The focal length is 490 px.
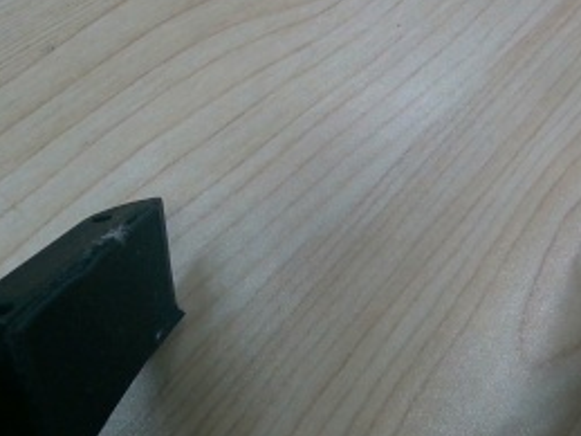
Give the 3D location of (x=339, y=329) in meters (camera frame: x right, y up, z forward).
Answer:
(0.010, -0.022, 0.095)

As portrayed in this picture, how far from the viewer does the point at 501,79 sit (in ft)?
0.368

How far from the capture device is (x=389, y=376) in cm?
9.0

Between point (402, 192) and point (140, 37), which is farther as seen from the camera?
point (140, 37)

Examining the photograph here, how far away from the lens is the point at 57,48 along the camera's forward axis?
13.2 centimetres

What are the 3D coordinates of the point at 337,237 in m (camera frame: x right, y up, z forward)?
(0.010, -0.004, 0.102)

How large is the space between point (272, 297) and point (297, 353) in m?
0.012

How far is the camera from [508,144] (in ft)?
0.345

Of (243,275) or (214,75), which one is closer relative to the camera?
(243,275)

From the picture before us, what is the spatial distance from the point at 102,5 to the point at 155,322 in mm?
95

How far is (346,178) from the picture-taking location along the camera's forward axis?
10.7 cm

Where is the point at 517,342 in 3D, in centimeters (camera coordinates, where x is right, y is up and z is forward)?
(4.4, -2.4, 8.9)

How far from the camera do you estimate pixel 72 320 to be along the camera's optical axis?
0.066m

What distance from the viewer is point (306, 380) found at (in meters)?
0.092

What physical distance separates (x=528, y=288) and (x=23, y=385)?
0.275 feet

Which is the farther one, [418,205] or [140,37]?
[140,37]

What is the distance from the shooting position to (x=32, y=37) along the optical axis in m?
0.135

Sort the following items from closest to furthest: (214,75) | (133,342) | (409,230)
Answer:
(133,342) → (409,230) → (214,75)

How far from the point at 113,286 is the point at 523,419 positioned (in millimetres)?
73

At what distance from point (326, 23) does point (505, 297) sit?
0.267ft

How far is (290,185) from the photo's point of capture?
10.9 cm

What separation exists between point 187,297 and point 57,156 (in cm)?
4.7

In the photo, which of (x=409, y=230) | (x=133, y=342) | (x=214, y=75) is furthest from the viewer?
(x=214, y=75)
